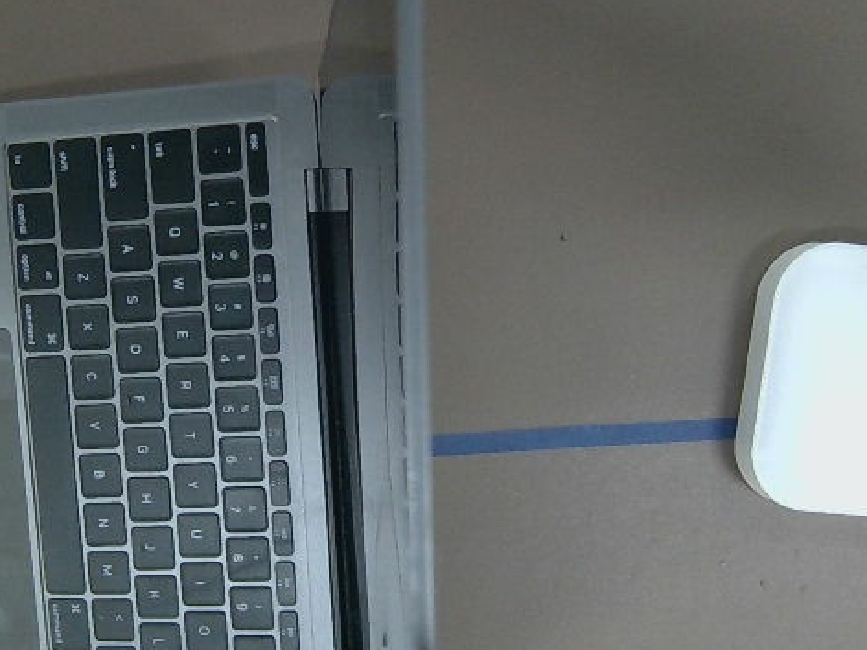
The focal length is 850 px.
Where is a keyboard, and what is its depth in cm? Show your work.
Location: (146, 271)
Edges: (33, 466), (288, 442)
Apparent span = sqrt((288 - 33)^2 + (466 - 442)^2) = 256 px
Real span ≈ 10.7 cm
Depth = focal length * real span / apparent span = 850 * 10.7 / 256 = 35.5 cm
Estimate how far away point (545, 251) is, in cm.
37.2
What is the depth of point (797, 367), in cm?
37.8
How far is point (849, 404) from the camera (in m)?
0.380
